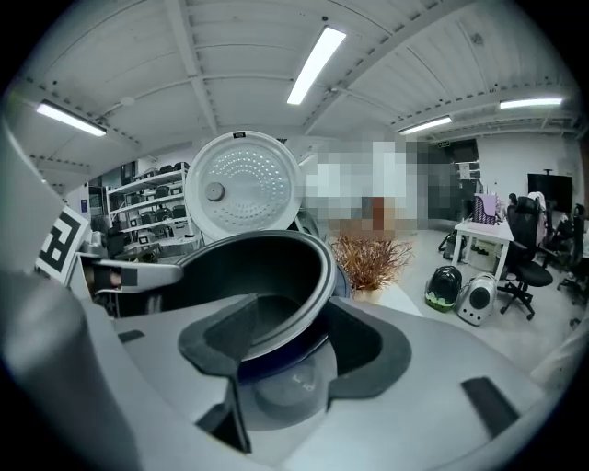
[request] Checking: how far is the point at [229, 120] from my camera right now?
[reply] Its depth is about 2249 millimeters.
[request] What distance separates the point at [350, 112] from the camera?
[reply] Close to 2250 millimeters.
[request] Distance of the point at [193, 118] relative to the point at [412, 294]?
[reply] ~4285 millimeters
